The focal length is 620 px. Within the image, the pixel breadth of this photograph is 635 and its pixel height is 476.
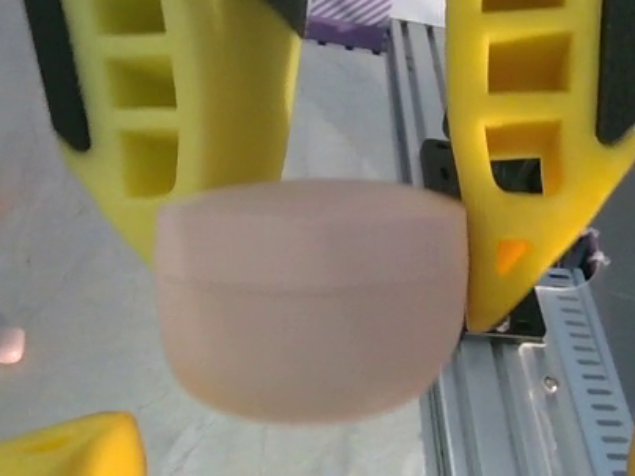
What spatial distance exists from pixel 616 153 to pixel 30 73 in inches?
21.03

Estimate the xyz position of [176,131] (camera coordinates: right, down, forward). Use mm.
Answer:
(-20, -16, 92)

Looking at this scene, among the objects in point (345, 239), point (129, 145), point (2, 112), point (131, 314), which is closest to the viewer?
point (345, 239)

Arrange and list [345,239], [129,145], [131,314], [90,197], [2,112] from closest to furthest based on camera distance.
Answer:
[345,239]
[129,145]
[131,314]
[90,197]
[2,112]

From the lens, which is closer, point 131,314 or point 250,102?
point 250,102

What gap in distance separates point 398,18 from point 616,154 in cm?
65.3

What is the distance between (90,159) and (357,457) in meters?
0.290

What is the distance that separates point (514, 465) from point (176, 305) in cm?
33.9

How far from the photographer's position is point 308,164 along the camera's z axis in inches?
19.65

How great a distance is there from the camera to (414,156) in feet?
1.735

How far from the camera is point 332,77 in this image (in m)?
0.586

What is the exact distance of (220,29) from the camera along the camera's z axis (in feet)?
0.294

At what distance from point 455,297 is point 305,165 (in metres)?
0.431

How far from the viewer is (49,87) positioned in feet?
0.311

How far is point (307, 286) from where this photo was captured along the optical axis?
6.5 cm

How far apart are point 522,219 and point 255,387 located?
0.139 feet

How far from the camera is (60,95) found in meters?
0.095

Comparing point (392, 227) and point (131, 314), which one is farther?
point (131, 314)

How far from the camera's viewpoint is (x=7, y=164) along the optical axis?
1.479ft

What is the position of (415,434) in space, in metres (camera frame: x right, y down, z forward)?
(0.058, 0.115, 0.362)

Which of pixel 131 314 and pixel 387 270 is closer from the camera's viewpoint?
pixel 387 270

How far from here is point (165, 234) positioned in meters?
0.074

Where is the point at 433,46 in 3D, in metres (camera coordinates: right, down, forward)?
(0.126, -0.209, 0.657)
